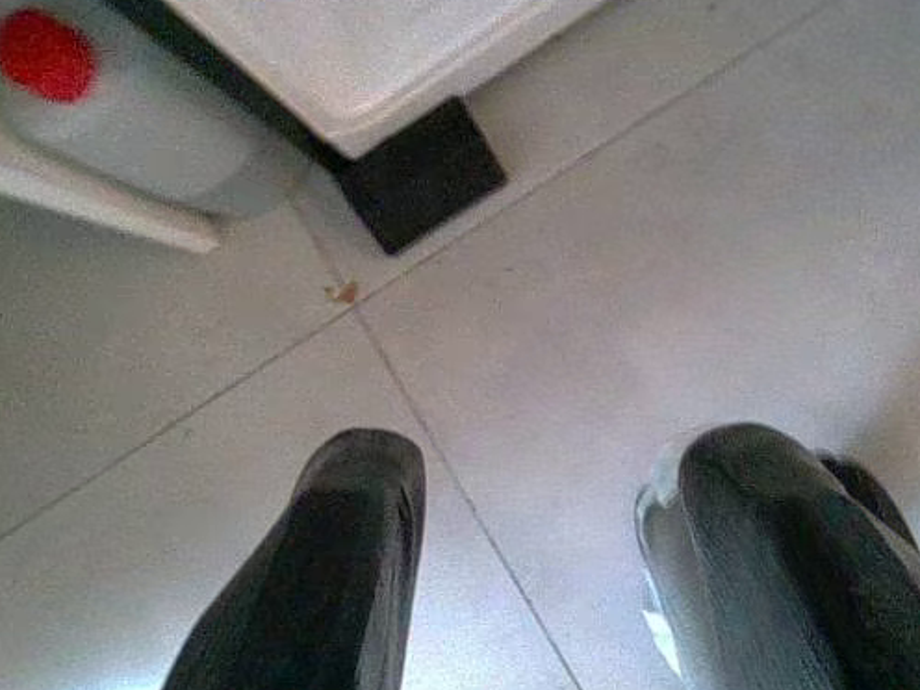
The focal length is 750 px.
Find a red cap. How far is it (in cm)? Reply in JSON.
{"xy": [49, 54], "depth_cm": 36.0}
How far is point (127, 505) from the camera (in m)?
0.641
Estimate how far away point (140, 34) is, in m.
0.365
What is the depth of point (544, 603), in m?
0.596
